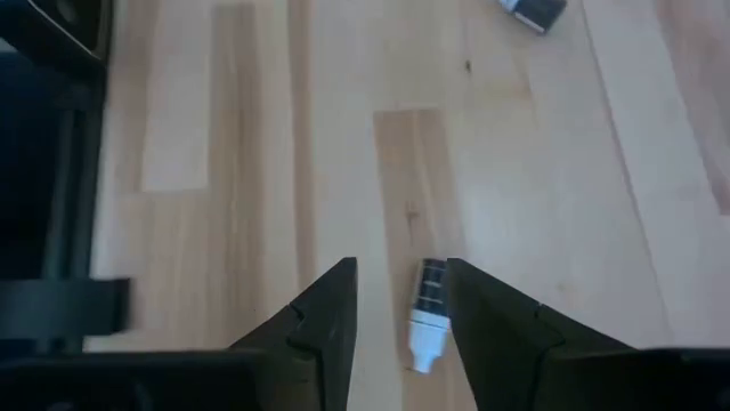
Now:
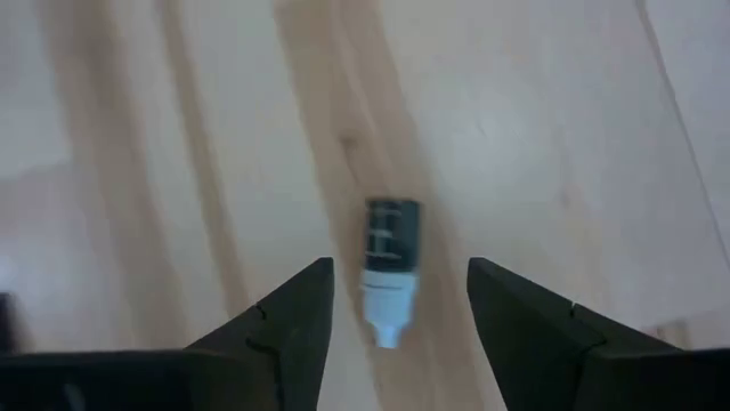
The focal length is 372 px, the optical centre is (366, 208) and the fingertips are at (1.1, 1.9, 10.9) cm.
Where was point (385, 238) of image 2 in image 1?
[434, 288]
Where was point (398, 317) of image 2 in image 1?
[433, 350]
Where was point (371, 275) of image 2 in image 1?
[418, 313]
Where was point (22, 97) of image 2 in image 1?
[182, 134]
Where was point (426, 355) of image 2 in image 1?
[447, 383]
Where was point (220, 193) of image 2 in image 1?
[312, 231]
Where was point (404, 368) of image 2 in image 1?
[432, 389]
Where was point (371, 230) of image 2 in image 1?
[424, 281]
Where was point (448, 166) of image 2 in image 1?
[481, 245]
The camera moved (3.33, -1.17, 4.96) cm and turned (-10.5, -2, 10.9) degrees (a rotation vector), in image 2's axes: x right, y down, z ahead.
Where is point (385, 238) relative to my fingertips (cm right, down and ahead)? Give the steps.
Same point in image 1: (434, 288)
Lens distortion: small
Without the rotation = (434, 288) rotated by (10.5, 2, -10.9) degrees = (453, 204)
Parallax in x = 453 - 385 = 68 px
Pixels from centre = 453 - 366 = 87 px
Depth = (focal length × move right - pixels from centre × move ahead) / parallax = (372 × 3.33 - 87 × 4.96) / 68 = (1238.76 - 431.52) / 68 = 807.24 / 68 = 11.9 cm
Right of the camera = (x - centre x) × depth / focal length = (385 - 366) × 11.9 / 372 = 0.6 cm
Down from the camera = (y - centre y) × depth / focal length = (238 - 208) × 11.9 / 372 = 1.0 cm
From the fingertips = (right, down, depth) - fingertips = (0.6, 1.0, 11.9) - (1.1, 1.9, 10.9) = (-0.5, -0.9, 1.0) cm
Would closing now pinch that exact spot? maybe
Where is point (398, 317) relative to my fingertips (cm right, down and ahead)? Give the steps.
Same point in image 1: (433, 350)
Lens distortion: small
Without the rotation = (433, 350) rotated by (10.5, 2, -10.9) degrees = (461, 262)
Parallax in x = 461 - 398 = 63 px
Pixels from centre = 461 - 366 = 95 px
Depth = (focal length × move right - pixels from centre × move ahead) / parallax = (372 × 3.33 - 95 × 4.96) / 63 = (1238.76 - 471.2) / 63 = 767.56 / 63 = 12.2 cm
Right of the camera = (x - centre x) × depth / focal length = (398 - 366) × 12.2 / 372 = 1.0 cm
Down from the camera = (y - centre y) × depth / focal length = (317 - 208) × 12.2 / 372 = 3.6 cm
From the fingertips = (right, down, depth) - fingertips = (1.0, 3.6, 12.2) - (1.1, 1.9, 10.9) = (-0.1, 1.7, 1.3) cm
Would closing now pinch that exact spot? no
